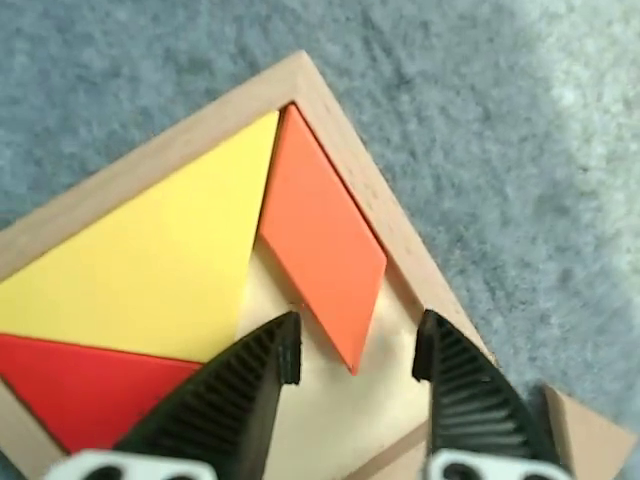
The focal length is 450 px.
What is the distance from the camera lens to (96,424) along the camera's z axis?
0.384 ft

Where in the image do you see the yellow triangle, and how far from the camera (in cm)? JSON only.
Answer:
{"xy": [151, 260], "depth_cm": 11.4}

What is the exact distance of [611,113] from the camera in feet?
0.462

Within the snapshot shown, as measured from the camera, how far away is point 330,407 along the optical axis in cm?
13.5

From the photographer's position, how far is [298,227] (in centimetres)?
12.0

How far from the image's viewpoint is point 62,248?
0.111 m

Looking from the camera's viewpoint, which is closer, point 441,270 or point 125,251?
point 125,251

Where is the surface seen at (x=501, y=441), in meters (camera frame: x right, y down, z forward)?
(0.030, 0.036, 0.081)

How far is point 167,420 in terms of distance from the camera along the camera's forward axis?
0.083 meters

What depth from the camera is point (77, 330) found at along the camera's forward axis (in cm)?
11.3

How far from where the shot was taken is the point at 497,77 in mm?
134

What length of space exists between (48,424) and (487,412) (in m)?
0.107

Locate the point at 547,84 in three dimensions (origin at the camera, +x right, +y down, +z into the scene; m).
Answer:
(0.065, -0.047, 0.136)

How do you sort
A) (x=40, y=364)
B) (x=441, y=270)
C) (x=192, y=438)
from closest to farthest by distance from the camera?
(x=192, y=438), (x=40, y=364), (x=441, y=270)

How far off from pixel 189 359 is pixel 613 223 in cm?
13.5

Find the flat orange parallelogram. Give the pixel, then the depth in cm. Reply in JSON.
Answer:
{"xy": [320, 241], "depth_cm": 12.1}

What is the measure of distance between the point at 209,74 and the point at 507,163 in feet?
0.294

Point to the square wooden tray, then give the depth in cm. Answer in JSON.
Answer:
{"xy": [340, 140], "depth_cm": 12.0}

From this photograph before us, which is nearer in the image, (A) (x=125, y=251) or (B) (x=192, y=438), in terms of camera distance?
(B) (x=192, y=438)

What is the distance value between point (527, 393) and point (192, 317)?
10.8cm
